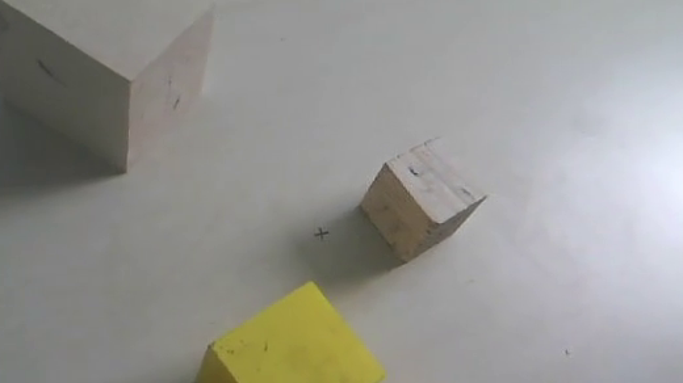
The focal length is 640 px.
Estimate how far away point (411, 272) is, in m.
0.415
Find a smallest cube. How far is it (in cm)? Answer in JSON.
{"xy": [418, 201], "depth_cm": 37.9}
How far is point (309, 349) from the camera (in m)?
0.301
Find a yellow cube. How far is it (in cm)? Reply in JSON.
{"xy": [279, 375], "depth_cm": 29.0}
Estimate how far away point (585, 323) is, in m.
0.448
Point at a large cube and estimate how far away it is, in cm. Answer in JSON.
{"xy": [107, 64], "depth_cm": 31.0}
